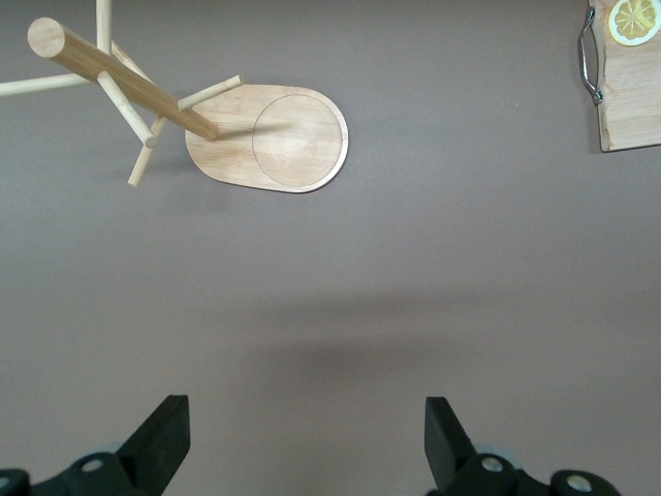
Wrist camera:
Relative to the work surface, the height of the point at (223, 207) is 0.0 cm.
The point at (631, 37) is 2.3 cm above the work surface.
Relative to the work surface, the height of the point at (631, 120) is 1.9 cm.
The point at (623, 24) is 2.3 cm above the work surface.
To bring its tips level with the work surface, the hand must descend 38.3 cm.
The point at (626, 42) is 2.2 cm above the work surface.
